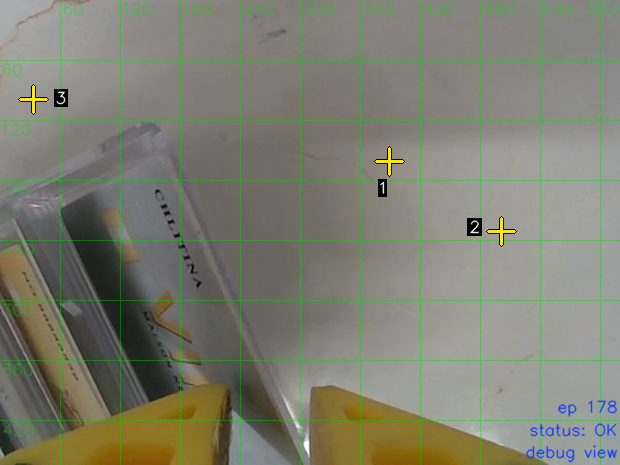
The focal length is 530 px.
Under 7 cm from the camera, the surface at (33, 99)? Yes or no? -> no
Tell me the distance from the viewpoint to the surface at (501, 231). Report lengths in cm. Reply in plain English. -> Looks like 14.8 cm.
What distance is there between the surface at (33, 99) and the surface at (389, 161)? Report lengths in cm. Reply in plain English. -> Just about 10.3 cm.
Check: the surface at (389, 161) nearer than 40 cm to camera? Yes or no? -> yes
